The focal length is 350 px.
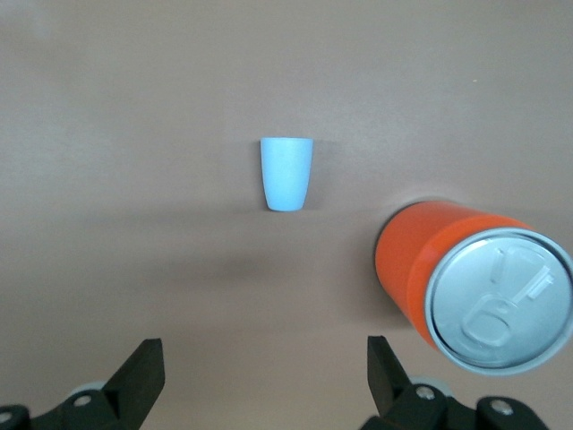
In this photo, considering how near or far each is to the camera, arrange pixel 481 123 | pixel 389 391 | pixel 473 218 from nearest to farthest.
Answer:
pixel 389 391 → pixel 473 218 → pixel 481 123

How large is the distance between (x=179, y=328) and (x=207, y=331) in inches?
1.92

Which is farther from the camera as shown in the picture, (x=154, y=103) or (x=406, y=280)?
(x=154, y=103)

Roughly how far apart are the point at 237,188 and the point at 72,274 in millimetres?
324

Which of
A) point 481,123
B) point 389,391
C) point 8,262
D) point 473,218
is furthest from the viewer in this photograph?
point 8,262

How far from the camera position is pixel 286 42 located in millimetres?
524

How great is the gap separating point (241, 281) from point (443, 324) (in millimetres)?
326

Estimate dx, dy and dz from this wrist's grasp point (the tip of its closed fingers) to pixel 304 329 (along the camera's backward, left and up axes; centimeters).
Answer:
(-42.8, -3.8, -13.3)

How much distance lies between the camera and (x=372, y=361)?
13.9cm

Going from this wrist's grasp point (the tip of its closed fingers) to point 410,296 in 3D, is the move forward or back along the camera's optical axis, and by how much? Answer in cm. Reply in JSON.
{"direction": "forward", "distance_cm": 23.3}

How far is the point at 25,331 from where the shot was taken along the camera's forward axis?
1.992 feet

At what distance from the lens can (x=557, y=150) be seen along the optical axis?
0.534m

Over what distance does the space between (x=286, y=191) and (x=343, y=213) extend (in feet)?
0.389

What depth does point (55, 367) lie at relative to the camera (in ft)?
2.020

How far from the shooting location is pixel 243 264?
22.78 inches

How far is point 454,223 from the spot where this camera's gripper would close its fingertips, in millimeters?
309

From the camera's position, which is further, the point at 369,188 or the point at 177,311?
the point at 177,311

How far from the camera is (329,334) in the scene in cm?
59.2

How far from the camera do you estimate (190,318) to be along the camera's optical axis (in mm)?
595

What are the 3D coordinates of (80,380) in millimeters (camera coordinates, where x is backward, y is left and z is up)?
(-617, 375, -295)

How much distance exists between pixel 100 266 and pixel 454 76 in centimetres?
64.8

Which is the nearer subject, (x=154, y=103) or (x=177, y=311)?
(x=154, y=103)

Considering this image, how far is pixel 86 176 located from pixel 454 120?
1.953 ft

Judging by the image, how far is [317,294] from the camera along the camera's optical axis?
0.582 metres

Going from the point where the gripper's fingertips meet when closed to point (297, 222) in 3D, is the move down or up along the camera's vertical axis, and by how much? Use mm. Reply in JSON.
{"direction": "up", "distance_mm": 50}

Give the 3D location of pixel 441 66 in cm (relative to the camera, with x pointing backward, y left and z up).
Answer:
(-52.2, -23.2, 22.7)

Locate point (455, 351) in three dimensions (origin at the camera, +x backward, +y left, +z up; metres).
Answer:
(-0.373, -0.181, -0.147)
